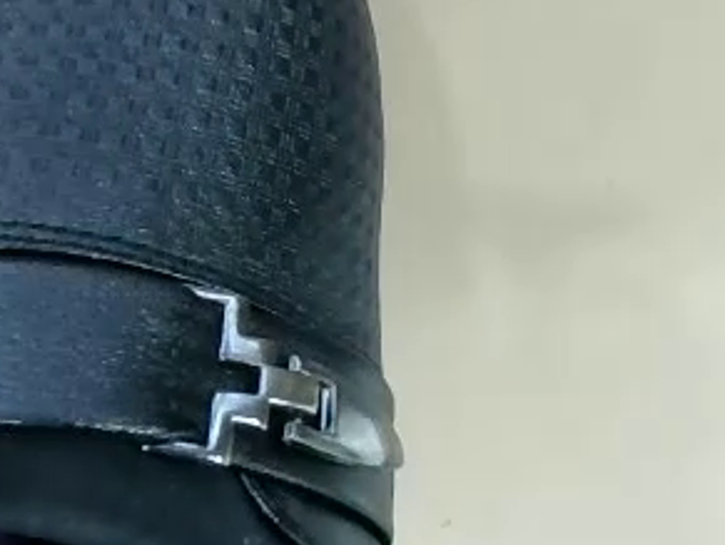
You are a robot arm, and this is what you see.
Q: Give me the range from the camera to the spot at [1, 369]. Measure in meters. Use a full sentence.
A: Along the camera's viewing axis, the spot at [1, 369] is 0.09 m out.
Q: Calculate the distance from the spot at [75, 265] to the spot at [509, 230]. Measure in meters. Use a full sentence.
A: The vector from the spot at [75, 265] to the spot at [509, 230] has a length of 0.28 m.
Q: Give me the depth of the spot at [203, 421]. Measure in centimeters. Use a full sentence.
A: The z-distance from the camera to the spot at [203, 421] is 10 cm.
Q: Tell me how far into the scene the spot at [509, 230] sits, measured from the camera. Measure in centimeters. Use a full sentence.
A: From the viewpoint of this photo, the spot at [509, 230] is 37 cm away.
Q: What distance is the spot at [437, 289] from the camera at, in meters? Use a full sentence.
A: Looking through the camera, the spot at [437, 289] is about 0.37 m away.
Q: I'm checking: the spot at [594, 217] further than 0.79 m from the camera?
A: No.
